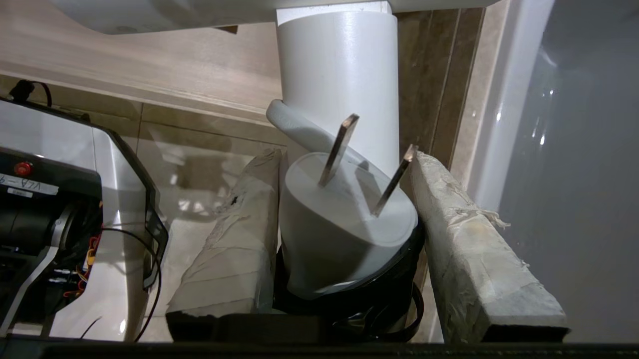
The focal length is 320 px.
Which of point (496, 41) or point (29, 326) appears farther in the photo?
point (29, 326)

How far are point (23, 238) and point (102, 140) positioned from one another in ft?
0.887

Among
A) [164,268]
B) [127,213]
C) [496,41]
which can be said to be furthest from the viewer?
[164,268]

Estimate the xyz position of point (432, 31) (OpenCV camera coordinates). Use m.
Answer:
(0.231, -0.305, 0.660)

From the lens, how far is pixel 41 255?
69.2 centimetres

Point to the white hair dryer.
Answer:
(339, 69)

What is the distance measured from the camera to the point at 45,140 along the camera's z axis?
0.622 meters

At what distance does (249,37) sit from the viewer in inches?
28.07

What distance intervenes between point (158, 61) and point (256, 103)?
0.214m

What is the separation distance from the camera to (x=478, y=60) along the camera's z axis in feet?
1.810

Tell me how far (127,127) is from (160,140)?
0.088 m

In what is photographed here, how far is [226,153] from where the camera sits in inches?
38.34

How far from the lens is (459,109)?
0.568 metres

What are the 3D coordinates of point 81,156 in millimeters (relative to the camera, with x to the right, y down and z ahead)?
(-483, -48, 649)

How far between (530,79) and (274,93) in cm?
51.9

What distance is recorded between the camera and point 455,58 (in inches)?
23.37

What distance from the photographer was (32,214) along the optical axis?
66.8cm

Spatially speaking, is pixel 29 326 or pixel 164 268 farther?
pixel 164 268
